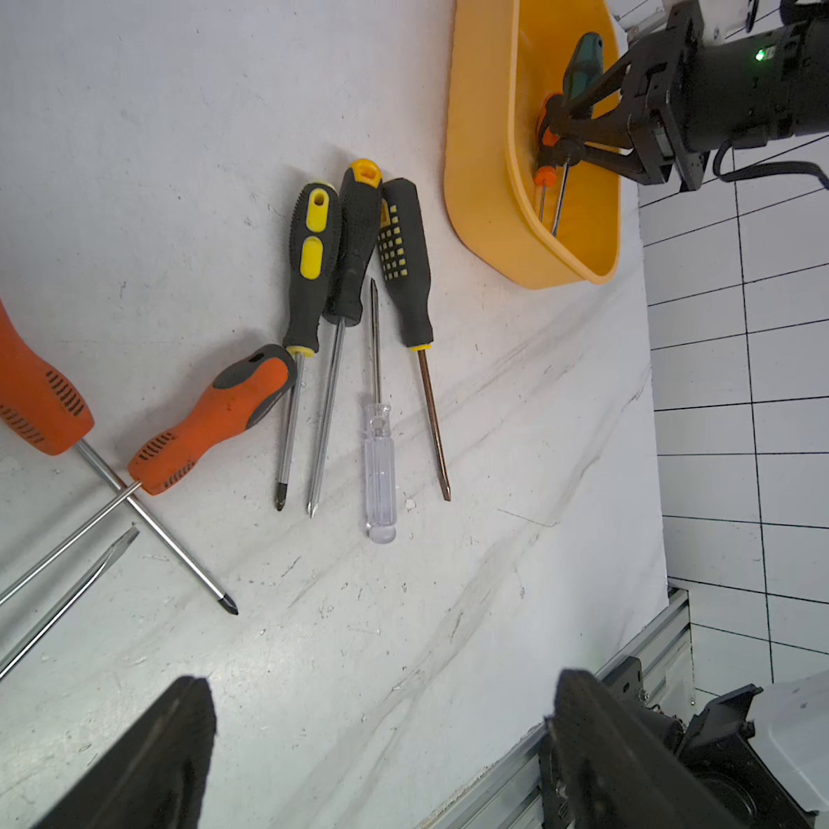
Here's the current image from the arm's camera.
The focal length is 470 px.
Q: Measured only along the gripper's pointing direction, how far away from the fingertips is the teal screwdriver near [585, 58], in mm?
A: 337 millimeters
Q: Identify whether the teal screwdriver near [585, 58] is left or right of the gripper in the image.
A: right
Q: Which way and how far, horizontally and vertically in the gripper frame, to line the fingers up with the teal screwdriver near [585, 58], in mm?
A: right 151 millimeters, up 151 millimeters
